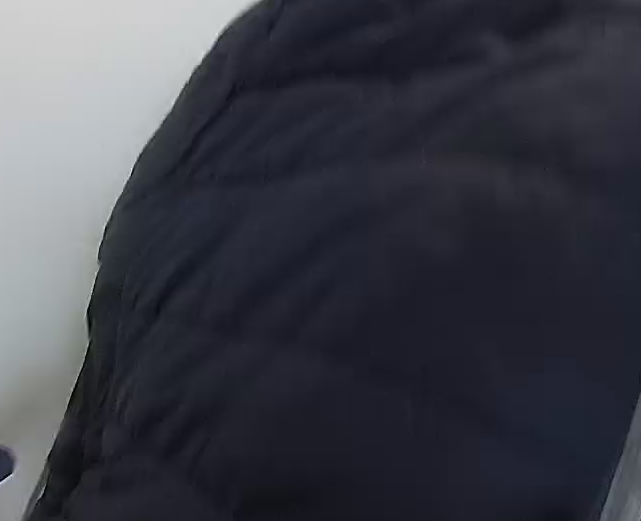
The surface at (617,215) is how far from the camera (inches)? approximately 5.9in
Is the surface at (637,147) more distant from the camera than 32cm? nope
